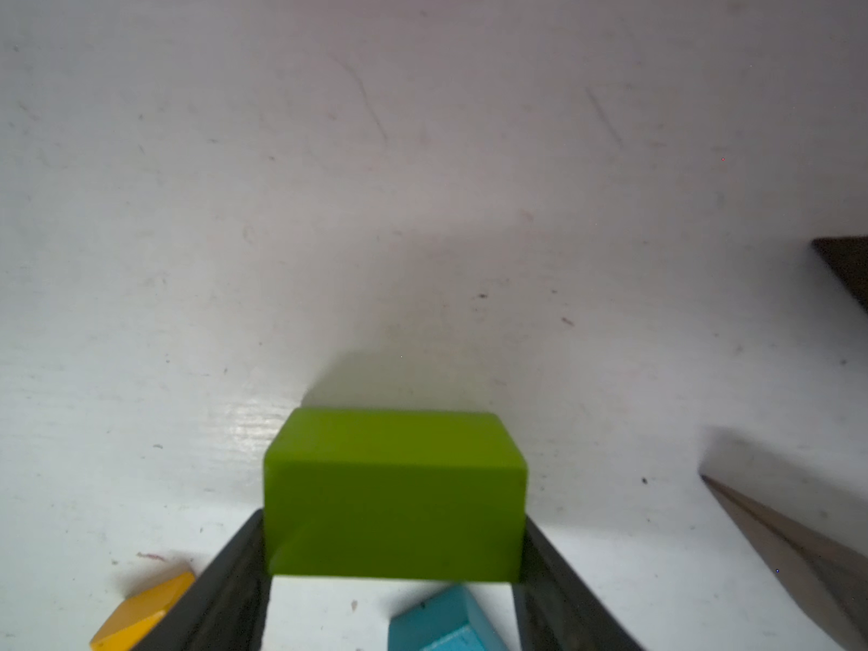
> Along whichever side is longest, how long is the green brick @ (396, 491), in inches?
2.3
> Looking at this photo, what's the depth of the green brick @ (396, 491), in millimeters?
84
